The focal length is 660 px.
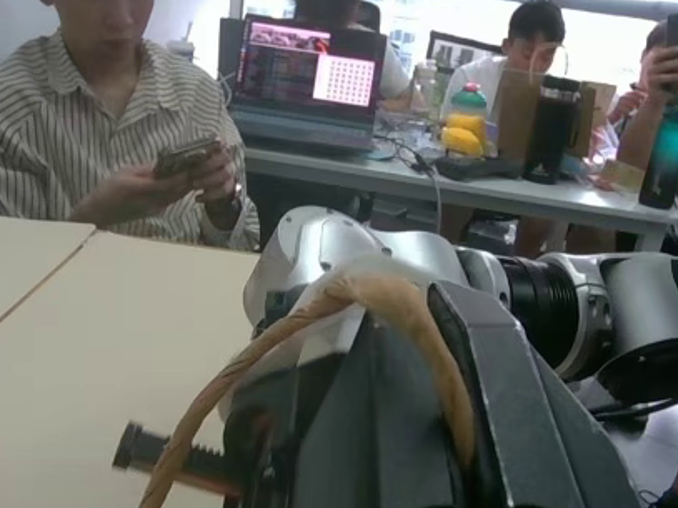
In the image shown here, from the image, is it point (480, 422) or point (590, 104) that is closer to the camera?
point (480, 422)

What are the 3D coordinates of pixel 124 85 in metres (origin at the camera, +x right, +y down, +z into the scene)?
(-0.306, -0.242, 0.945)

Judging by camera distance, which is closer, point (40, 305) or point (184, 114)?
point (40, 305)

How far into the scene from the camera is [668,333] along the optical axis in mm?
332

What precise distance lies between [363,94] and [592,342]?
1.153 metres

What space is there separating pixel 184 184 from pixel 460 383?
2.790ft

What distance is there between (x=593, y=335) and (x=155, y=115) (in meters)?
0.783

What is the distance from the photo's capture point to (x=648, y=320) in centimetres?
33.9

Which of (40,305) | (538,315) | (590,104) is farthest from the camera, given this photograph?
(590,104)

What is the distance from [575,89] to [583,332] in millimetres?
1077

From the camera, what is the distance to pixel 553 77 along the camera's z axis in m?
1.291

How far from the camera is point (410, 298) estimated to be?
0.075 m

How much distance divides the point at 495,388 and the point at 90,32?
0.946m

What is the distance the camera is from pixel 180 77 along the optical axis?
3.275 ft

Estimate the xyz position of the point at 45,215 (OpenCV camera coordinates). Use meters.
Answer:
(-0.413, -0.054, 0.934)

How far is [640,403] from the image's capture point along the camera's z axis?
1.218 ft

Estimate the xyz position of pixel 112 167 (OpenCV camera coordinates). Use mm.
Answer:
(-322, -124, 943)

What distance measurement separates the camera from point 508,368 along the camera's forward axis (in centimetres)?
7.0

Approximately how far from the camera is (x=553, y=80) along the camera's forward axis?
129.4 cm

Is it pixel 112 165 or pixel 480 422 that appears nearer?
pixel 480 422

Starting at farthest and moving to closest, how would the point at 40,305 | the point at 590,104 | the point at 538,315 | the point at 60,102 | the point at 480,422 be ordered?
1. the point at 590,104
2. the point at 60,102
3. the point at 40,305
4. the point at 538,315
5. the point at 480,422

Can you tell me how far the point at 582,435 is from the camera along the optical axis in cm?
6.4

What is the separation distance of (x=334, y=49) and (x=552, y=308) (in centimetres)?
117.4
